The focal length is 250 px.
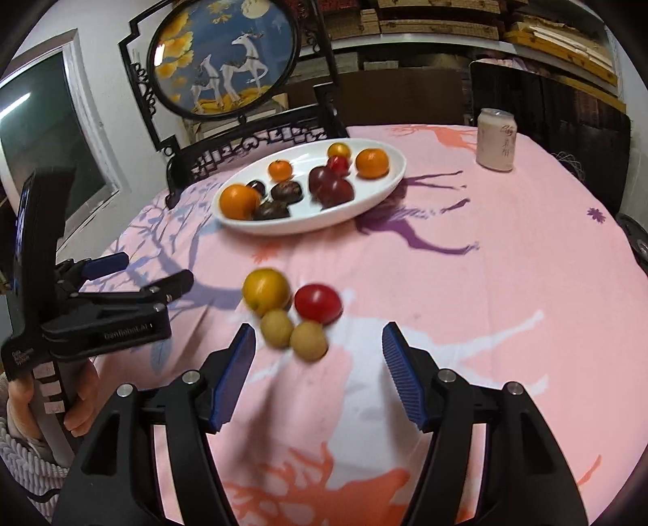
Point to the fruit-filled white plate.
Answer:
[389,182]

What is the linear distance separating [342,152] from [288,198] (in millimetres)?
120

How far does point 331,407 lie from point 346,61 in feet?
4.137

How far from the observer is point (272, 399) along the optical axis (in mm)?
140

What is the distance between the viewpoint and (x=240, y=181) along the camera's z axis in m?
0.358

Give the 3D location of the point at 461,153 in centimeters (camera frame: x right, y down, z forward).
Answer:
(23.9, -18.8, 34.4)

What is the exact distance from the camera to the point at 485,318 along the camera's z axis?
14.4 centimetres

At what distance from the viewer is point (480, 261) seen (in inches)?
7.09

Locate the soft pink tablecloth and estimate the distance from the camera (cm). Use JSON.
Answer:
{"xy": [465, 283], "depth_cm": 17.0}

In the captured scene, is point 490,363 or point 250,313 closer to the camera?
point 490,363

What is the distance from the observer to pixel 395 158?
29.4cm

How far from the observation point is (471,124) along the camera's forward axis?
815 mm

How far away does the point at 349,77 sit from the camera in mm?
884

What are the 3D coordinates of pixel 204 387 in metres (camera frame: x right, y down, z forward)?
(-0.040, 0.043, 0.072)

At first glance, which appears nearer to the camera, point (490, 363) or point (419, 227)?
point (490, 363)

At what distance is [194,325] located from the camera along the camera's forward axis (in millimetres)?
197

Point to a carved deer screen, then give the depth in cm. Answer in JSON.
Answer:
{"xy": [227, 61], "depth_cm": 32.8}

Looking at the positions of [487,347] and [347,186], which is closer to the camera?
[487,347]

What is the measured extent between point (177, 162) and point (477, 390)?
0.587 m

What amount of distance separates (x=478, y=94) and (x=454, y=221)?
35.80 inches

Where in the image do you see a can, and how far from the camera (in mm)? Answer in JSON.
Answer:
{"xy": [496, 140], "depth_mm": 256}
